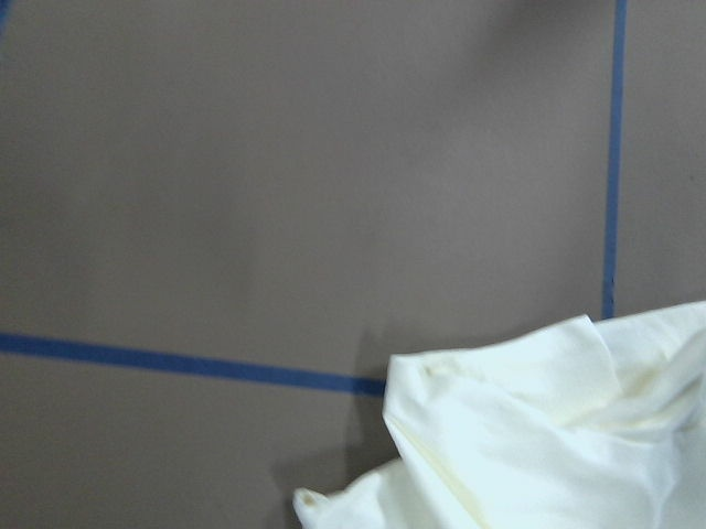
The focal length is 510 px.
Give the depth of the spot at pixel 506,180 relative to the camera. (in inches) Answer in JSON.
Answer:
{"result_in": 13.6}
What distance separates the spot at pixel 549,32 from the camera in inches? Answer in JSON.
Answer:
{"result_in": 14.8}
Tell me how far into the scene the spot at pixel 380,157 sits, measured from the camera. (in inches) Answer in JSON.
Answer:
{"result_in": 12.7}
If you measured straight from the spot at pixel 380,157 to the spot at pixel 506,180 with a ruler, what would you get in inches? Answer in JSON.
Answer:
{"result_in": 3.5}
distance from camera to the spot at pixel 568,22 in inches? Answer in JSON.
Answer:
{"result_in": 15.0}
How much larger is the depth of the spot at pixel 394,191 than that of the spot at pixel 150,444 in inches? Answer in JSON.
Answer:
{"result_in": 2.4}
